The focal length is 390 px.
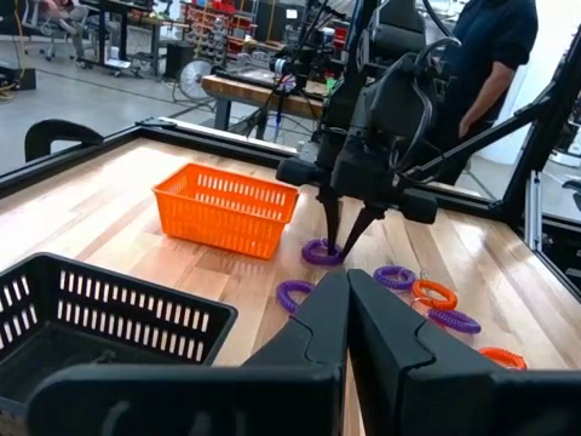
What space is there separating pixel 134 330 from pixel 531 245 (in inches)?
25.55

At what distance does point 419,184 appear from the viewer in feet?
2.390

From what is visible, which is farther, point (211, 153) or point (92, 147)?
point (211, 153)

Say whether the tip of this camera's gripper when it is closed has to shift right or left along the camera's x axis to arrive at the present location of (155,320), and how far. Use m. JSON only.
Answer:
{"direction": "left", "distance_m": 0.115}

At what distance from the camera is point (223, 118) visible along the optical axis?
157.1 centimetres

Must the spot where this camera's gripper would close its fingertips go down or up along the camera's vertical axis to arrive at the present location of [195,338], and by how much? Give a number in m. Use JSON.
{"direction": "down", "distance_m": 0.067}

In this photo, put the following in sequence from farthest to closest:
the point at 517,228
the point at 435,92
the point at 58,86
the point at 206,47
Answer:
the point at 58,86
the point at 206,47
the point at 517,228
the point at 435,92

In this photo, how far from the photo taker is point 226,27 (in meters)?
2.935

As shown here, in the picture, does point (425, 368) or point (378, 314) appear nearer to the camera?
point (425, 368)

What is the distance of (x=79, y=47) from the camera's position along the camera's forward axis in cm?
442.7

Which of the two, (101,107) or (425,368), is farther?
(101,107)

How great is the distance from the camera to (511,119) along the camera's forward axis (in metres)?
0.696

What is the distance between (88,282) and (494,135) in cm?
69.1

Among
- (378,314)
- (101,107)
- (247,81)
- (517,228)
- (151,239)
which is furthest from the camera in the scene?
(101,107)

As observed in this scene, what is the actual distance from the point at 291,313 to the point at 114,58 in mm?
4875

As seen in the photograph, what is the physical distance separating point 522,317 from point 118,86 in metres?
4.616

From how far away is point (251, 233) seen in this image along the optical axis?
0.434 m

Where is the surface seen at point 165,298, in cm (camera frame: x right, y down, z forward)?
(-8.9, 5.7, 28.5)

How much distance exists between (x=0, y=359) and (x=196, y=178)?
0.306m

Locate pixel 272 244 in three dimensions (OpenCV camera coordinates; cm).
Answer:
(-1.9, 2.9, 43.7)

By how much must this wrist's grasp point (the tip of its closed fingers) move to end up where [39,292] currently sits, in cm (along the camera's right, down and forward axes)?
(-20.0, 3.4, 18.8)

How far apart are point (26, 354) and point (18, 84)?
440.8cm

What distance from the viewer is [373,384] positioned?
7.7 centimetres

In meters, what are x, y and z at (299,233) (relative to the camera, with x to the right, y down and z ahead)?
(0.013, 0.021, 0.535)

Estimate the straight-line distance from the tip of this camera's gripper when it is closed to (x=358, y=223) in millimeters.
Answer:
351

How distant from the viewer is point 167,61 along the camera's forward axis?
4.086 m

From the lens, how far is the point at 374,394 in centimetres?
7.6
